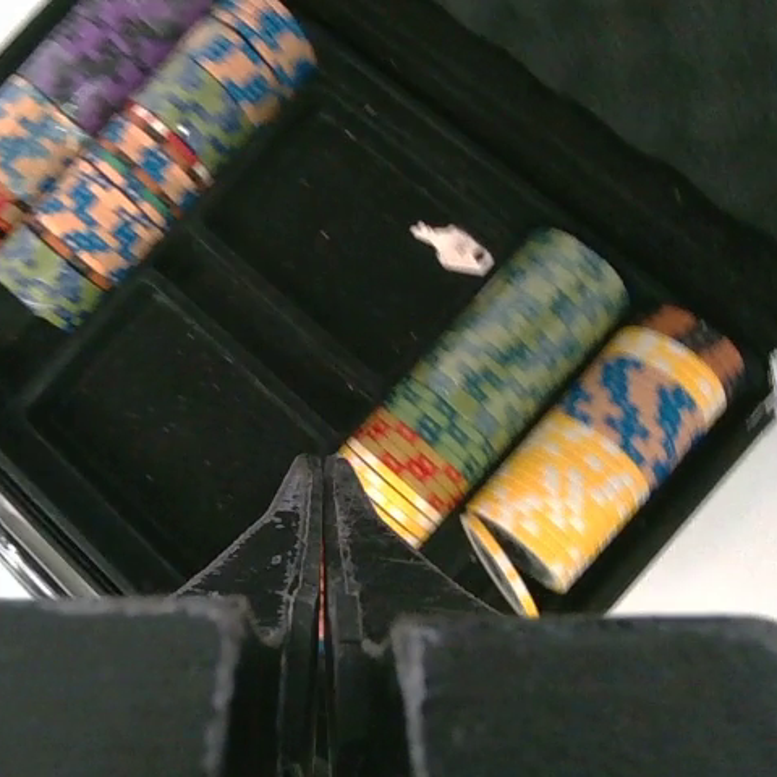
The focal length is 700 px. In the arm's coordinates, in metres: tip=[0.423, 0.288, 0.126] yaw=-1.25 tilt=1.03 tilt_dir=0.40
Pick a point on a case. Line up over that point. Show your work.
Case: at (761, 144)
Going straight down, the gripper lands at: (366, 474)
Offset right in the image ≈ 0.122 m
Offset up in the image ≈ 0.094 m
Image right, in the arm's axes = (cos(yaw), sin(yaw)) = (cos(-1.25), sin(-1.25)) = (0.315, -0.949)
Image up, in the arm's axes = (-sin(yaw), cos(yaw)) = (0.949, 0.315)
Move = offset right × image right + offset up × image up = 0.122 × (0.315, -0.949) + 0.094 × (0.949, 0.315) = (0.128, -0.086) m
Target = tip + move = (0.423, 0.288) + (0.128, -0.086) = (0.551, 0.202) m
Length of the move = √(0.128² + (-0.086)²) = 0.154 m
Lined up already (within 0.02 m)? 0.154 ≥ 0.02, so no
